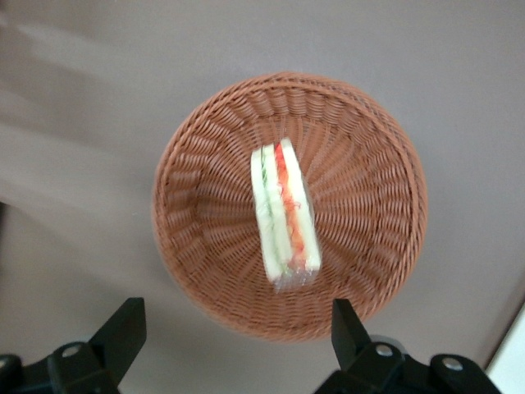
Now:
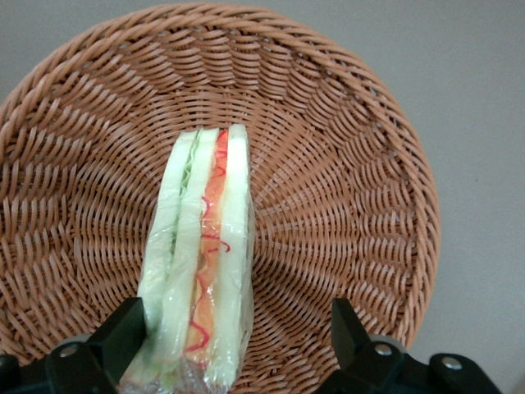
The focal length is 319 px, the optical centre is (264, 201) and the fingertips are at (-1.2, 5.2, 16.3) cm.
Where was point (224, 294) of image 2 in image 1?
[304, 226]
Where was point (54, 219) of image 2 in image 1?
[190, 220]
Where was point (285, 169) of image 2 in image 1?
[319, 156]
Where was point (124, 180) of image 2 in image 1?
[223, 188]
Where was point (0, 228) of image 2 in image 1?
[169, 231]
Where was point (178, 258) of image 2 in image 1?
[275, 216]
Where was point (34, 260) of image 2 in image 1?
[187, 246]
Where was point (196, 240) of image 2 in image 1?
[281, 206]
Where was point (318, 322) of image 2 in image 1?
[364, 249]
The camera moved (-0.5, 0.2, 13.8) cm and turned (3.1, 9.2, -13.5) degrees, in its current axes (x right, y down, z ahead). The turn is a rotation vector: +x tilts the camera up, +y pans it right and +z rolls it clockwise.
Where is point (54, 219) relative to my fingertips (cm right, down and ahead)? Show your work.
Same point in image 1: (190, 220)
Lens distortion: small
Corrected for the turn = (190, 220) rotated by (-3.1, -9.2, 13.5) degrees = (129, 214)
Parallax in x = 129 - 54 = 75 px
Pixels from centre = 129 - 264 = -135 px
Depth = (focal length * move right - pixels from centre * move ahead) / parallax = (319 * (-0.5) - (-135) * 13.8) / 75 = (-159.5 - (-1863)) / 75 = 1703.5 / 75 = 22.7 cm
Right of the camera ≈ -15.1 cm
Down from the camera ≈ 1.3 cm
Offset = (right, down, depth) - fingertips = (-15.1, 1.3, 22.7) - (-1.2, 5.2, 16.3) = (-13.9, -3.9, 6.4) cm
If I closed now, would that point be between the fingertips? no
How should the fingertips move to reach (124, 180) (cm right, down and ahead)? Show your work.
Same point in image 1: (223, 188)
Lens distortion: small
Corrected for the turn = (223, 188) rotated by (-3.1, -9.2, 13.5) degrees = (172, 189)
Parallax in x = 172 - 124 = 48 px
Pixels from centre = 172 - 264 = -92 px
Depth = (focal length * move right - pixels from centre * move ahead) / parallax = (319 * (-0.5) - (-92) * 13.8) / 48 = (-159.5 - (-1269.6)) / 48 = 1110.1 / 48 = 23.1 cm
Right of the camera = (x - centre x) * depth / focal length = (124 - 264) * 23.1 / 319 = -10.1 cm
Down from the camera = (y - centre y) * depth / focal length = (180 - 201) * 23.1 / 319 = -1.5 cm
Offset = (right, down, depth) - fingertips = (-10.1, -1.5, 23.1) - (-1.2, 5.2, 16.3) = (-8.9, -6.7, 6.8) cm
If I closed now, would that point be between the fingertips? no
